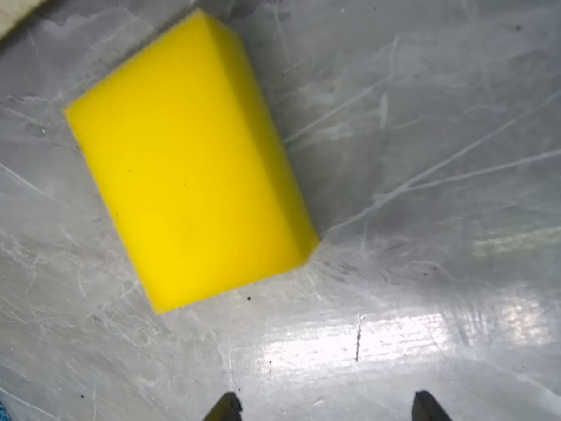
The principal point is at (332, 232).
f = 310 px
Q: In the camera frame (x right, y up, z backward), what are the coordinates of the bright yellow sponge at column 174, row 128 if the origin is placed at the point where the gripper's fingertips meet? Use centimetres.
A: (-5.1, 8.3, -1.4)
